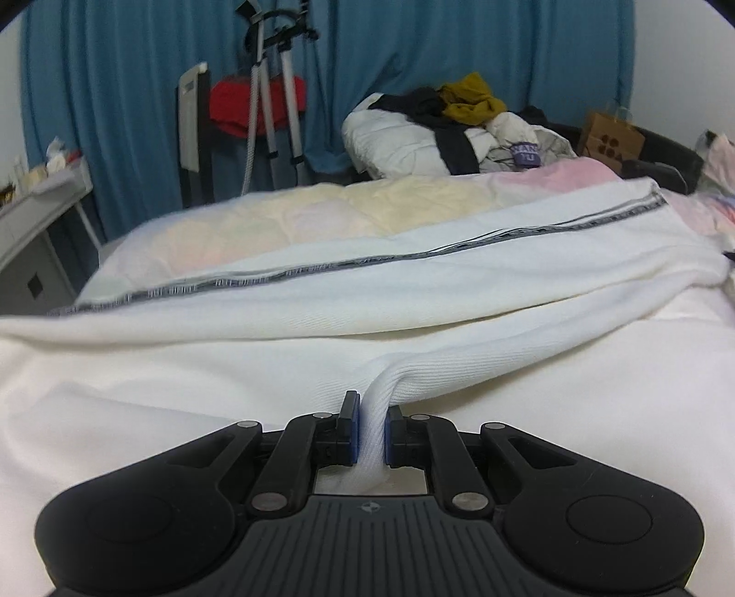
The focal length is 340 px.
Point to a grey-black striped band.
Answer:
[368, 262]

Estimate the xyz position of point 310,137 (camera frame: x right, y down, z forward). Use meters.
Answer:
(-0.262, -0.767, 1.278)

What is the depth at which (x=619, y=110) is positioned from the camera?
4.061ft

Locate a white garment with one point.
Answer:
(349,294)

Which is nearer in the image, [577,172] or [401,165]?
[577,172]

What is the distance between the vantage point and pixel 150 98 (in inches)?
38.98

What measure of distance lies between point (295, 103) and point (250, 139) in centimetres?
20.0

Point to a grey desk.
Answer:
[32, 216]

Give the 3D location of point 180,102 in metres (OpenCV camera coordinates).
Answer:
(-0.692, -0.787, 0.910)

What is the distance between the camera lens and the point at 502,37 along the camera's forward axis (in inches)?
42.38

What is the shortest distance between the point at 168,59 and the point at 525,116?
1.471m

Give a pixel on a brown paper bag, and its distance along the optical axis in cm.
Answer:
[609, 138], 118.9 cm

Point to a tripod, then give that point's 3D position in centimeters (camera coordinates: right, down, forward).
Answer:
(289, 92), at (-28.6, -78.1, 96.1)

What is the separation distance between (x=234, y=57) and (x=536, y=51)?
133.3cm

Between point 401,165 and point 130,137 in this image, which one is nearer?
point 401,165

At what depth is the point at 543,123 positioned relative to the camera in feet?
3.480

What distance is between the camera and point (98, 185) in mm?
1130

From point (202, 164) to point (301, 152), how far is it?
14.76 inches

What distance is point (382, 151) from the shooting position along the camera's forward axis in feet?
3.060

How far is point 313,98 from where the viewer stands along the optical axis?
1.179m

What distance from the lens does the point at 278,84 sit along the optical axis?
41.48 inches

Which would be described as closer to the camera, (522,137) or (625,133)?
(522,137)
